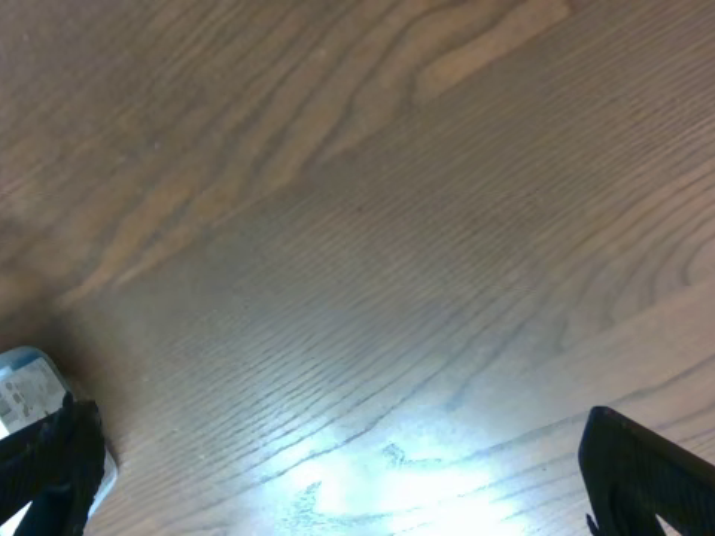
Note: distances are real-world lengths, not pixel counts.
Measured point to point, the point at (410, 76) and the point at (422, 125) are 2.9 cm apart.
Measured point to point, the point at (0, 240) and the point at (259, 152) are 17.9 cm apart.
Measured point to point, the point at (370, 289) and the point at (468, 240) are 6.8 cm apart.
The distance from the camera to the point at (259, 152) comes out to 29.3 cm.
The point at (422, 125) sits 29.0 cm from the camera.
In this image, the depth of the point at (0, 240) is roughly 30.2 cm.
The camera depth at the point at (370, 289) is 30.5 cm.
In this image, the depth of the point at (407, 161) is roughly 29.4 cm.
